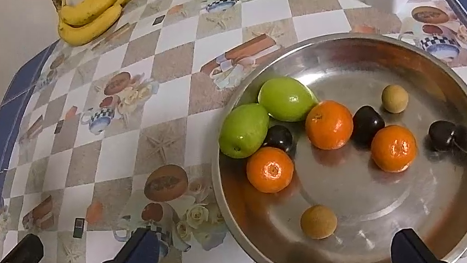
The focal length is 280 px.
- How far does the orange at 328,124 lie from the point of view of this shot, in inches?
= 8.5
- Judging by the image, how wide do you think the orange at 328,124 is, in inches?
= 1.5
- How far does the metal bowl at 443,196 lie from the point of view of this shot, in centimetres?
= 20.2
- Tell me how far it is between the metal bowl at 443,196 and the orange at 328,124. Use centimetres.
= 11.6
